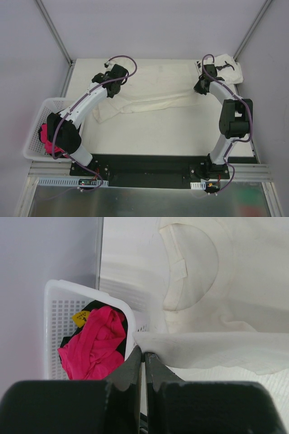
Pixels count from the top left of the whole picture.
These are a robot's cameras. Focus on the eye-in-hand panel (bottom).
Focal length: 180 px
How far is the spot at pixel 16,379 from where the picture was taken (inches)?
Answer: Approximately 16.1 inches
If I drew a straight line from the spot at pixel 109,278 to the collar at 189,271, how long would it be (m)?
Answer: Approximately 0.199 meters
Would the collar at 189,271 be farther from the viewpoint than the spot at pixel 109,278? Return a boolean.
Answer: False
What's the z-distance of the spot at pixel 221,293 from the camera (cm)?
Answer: Approximately 27.8 centimeters
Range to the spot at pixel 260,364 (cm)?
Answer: Approximately 25.1 centimeters
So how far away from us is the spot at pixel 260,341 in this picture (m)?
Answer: Approximately 0.236 meters
